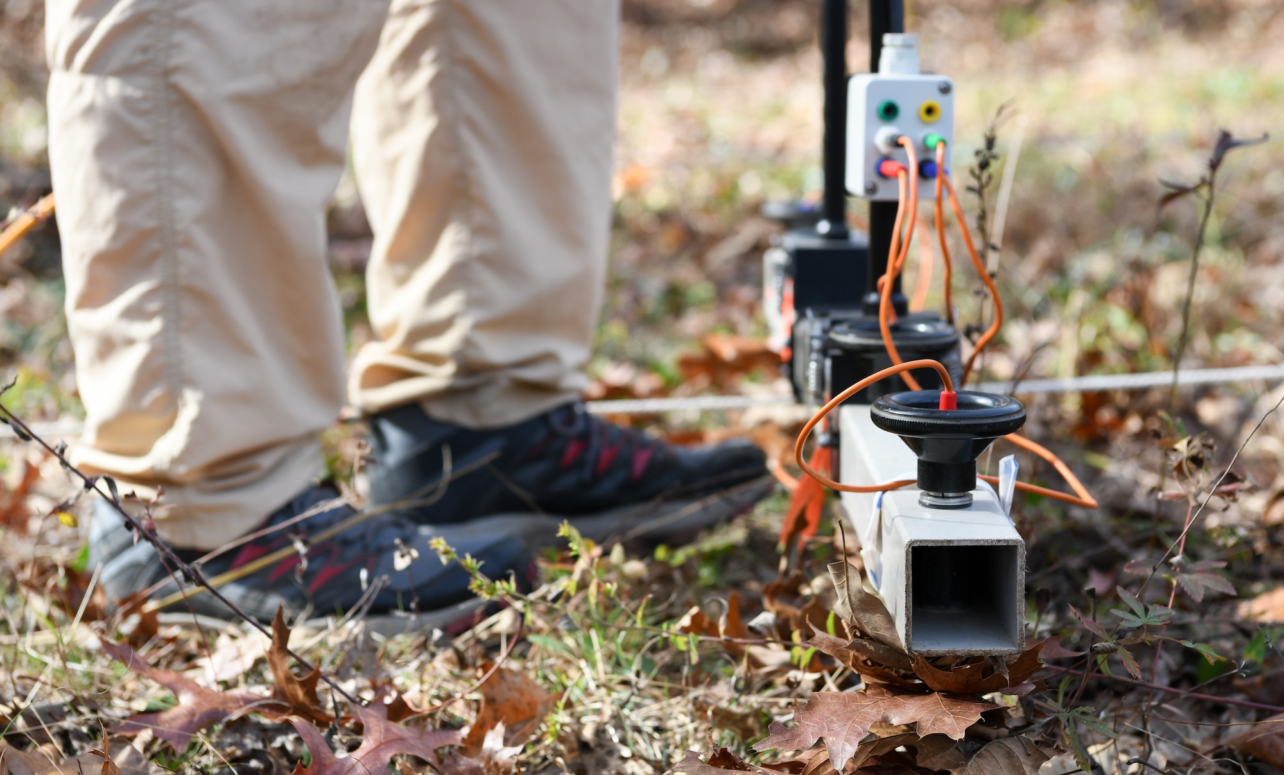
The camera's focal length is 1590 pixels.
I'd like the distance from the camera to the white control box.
Roughly 973 mm.

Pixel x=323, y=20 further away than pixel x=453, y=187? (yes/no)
No.

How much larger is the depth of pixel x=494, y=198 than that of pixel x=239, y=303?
Roughly 155 mm.

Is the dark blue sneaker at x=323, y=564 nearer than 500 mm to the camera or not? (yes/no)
No.

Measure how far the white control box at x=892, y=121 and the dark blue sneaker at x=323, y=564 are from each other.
Roughly 477 mm.

